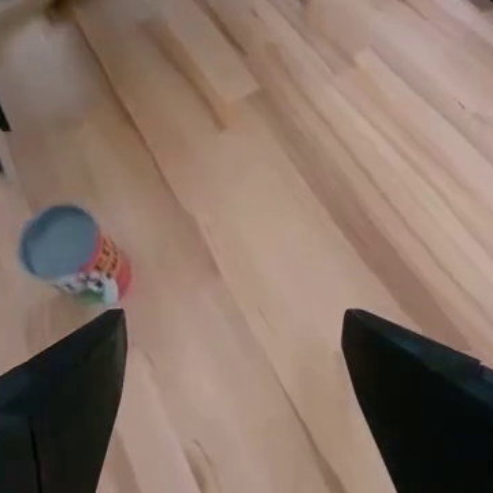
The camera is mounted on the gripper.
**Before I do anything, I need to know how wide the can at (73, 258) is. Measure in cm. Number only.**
5.8

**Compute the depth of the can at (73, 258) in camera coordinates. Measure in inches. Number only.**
13.2

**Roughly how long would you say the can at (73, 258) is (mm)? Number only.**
97

